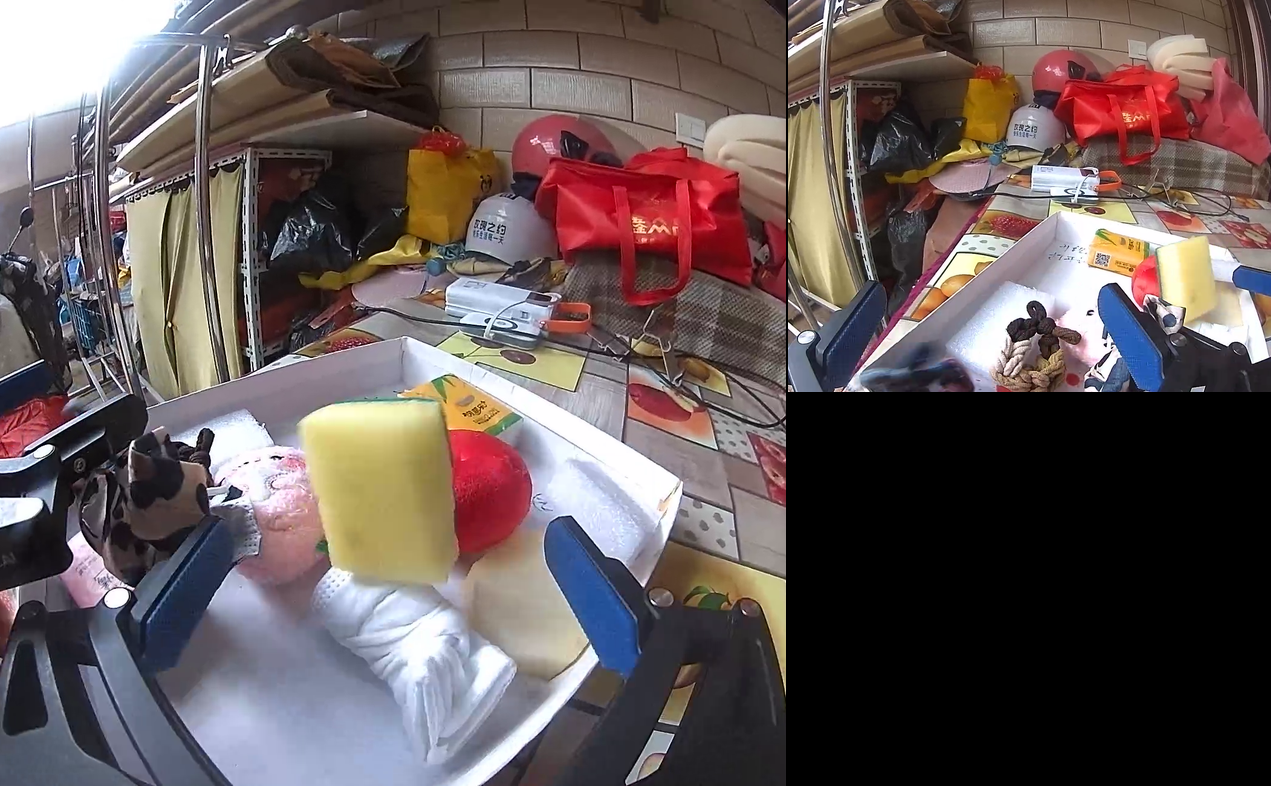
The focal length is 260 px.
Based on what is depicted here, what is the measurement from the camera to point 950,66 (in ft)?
2.537

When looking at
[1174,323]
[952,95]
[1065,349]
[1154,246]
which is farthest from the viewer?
[952,95]

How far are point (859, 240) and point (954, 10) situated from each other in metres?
1.041

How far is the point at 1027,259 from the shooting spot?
27.2 cm

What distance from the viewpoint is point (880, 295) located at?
89mm

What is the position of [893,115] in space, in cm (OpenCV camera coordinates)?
(-49.8, -31.6, 83.2)

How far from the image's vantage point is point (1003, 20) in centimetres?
95.1

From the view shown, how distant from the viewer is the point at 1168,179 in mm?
721

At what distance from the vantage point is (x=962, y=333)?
0.160 m

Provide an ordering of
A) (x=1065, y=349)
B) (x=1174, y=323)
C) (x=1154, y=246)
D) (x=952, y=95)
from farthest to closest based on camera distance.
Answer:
(x=952, y=95), (x=1154, y=246), (x=1065, y=349), (x=1174, y=323)

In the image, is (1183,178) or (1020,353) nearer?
(1020,353)

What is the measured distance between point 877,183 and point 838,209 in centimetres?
32.9

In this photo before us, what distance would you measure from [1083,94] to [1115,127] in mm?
137

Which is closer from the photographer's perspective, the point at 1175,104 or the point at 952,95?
the point at 1175,104

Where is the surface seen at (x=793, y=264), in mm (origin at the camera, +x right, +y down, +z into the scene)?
(-1339, 373, 956)

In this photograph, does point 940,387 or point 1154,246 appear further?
point 1154,246

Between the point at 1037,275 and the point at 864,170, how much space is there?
2.693 feet

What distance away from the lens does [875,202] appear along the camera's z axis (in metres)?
0.899

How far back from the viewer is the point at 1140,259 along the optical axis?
0.261m

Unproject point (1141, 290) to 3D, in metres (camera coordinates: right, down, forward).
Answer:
(0.104, 0.082, 0.205)

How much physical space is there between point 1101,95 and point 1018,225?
529mm

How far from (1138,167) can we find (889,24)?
78.6cm

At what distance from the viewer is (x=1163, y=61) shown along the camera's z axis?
0.705m
